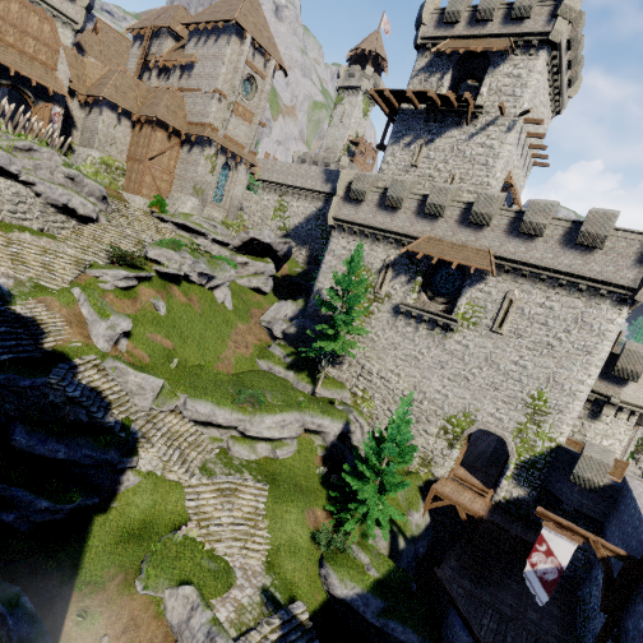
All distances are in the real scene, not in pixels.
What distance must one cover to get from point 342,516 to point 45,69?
36.7 m

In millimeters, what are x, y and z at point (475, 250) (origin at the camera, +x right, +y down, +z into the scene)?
(9569, -4332, 26738)

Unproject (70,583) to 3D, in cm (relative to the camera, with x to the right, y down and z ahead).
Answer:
(-953, 996, 1420)

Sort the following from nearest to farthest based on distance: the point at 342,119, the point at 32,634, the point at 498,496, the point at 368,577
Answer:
the point at 32,634
the point at 368,577
the point at 498,496
the point at 342,119

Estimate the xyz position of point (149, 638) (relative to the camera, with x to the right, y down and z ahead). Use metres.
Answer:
(-6.10, 11.26, 13.28)

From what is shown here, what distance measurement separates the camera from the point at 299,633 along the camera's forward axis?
15220 mm

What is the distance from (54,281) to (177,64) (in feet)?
89.0

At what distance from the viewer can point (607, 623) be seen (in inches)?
538

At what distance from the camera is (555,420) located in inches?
950

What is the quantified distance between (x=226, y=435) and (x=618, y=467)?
2355 cm

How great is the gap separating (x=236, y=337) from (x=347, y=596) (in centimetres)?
1882

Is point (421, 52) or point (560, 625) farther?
point (421, 52)

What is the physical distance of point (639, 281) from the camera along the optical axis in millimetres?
22551

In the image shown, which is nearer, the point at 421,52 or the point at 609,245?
the point at 609,245

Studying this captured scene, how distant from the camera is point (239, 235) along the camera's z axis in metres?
38.3

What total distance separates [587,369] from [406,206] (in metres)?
15.2

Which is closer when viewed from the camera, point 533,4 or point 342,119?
point 533,4

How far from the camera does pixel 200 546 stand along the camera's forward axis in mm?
16648

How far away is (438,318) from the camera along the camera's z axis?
27602 millimetres

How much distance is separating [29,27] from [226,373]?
27.6 m

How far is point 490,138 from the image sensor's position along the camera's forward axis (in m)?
32.7

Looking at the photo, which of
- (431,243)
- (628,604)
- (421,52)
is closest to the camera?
(628,604)

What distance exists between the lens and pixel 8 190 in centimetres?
2331
